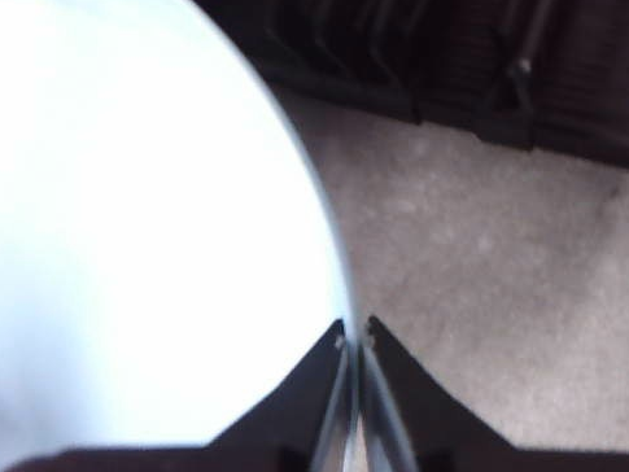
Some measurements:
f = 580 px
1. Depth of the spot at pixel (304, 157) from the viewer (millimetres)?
The depth is 118 mm.
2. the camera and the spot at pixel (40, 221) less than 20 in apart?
yep
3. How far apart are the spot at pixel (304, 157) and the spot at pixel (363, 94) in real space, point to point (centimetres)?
15.4 cm or so.
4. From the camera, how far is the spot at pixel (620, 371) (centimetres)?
The spot at pixel (620, 371) sits about 22.7 cm away.
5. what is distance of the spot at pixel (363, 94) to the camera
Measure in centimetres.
It's about 26.2 cm away.
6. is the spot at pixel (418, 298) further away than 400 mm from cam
nope
